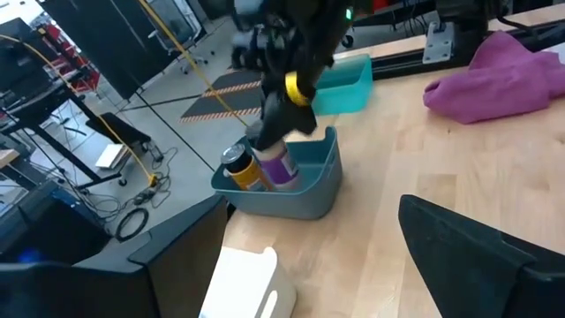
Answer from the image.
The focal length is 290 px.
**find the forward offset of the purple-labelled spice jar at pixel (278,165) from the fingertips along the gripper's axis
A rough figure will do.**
28 centimeters

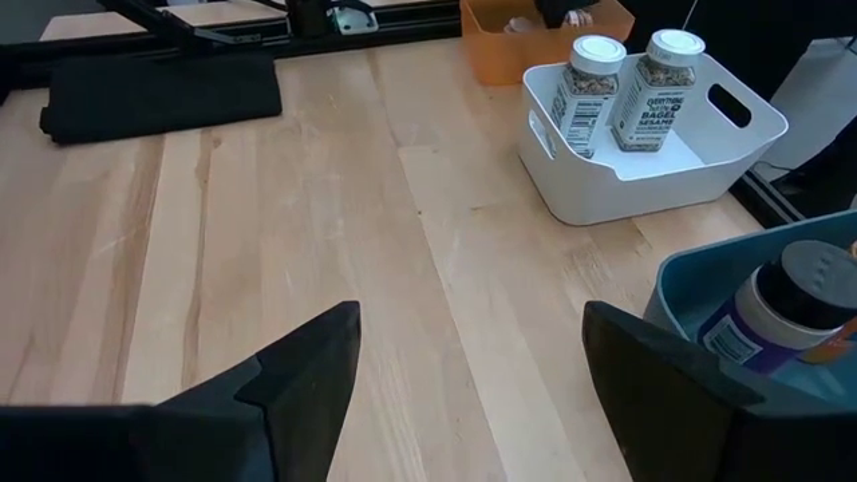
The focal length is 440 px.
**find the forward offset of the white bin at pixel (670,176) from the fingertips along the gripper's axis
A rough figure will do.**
26 centimeters

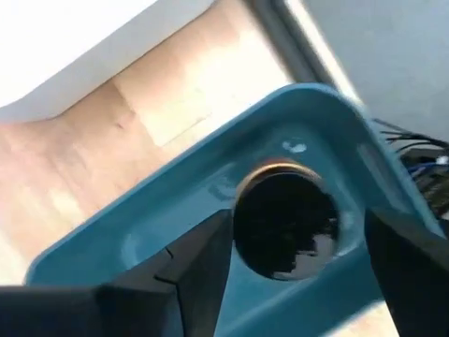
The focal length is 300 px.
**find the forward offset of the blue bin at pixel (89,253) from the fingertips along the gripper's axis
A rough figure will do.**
6 centimeters

